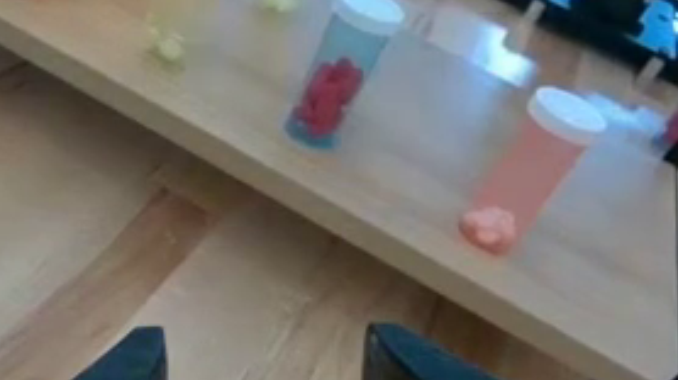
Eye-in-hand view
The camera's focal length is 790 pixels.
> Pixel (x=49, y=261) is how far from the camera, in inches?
10.9 inches
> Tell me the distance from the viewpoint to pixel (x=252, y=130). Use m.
0.316 meters
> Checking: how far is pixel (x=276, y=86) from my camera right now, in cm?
35.1 centimeters
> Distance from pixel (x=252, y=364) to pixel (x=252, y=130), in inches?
3.7 inches
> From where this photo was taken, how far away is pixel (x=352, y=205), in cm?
30.2 centimeters
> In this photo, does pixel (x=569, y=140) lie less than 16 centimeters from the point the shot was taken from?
no
